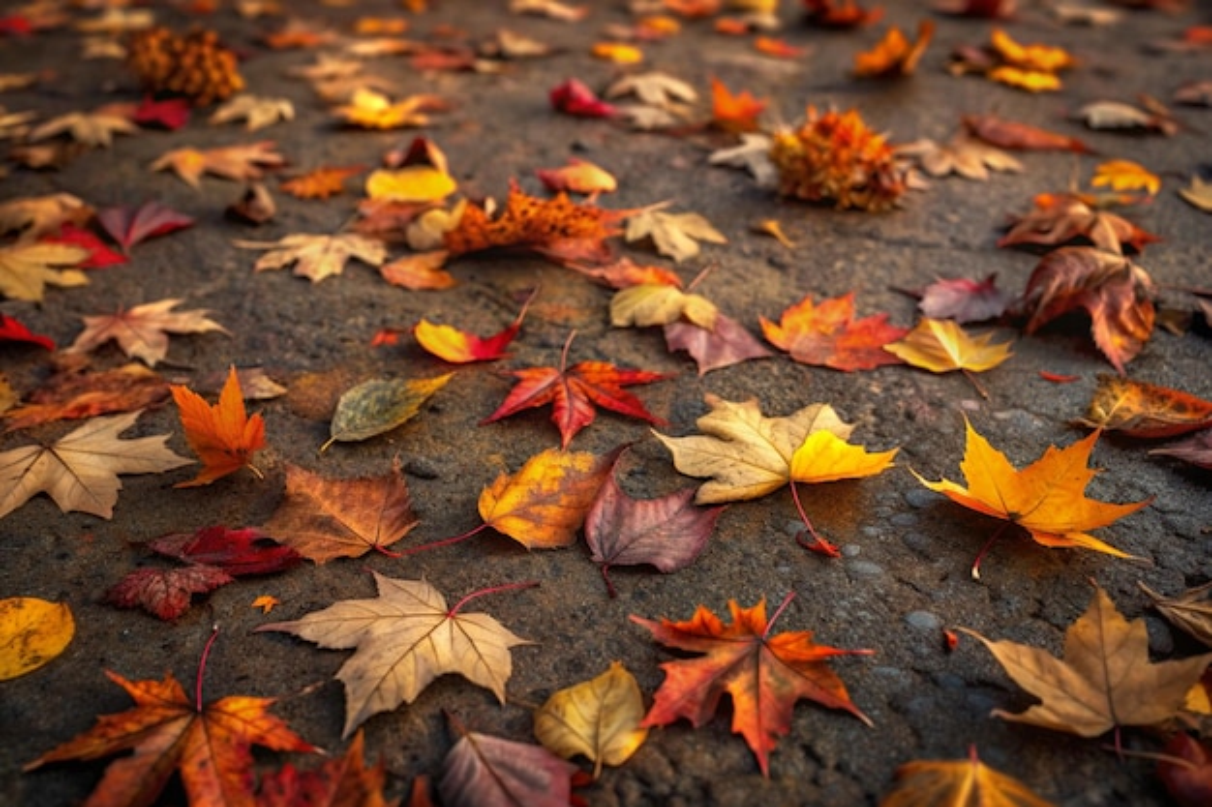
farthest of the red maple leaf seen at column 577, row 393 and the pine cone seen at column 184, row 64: The pine cone
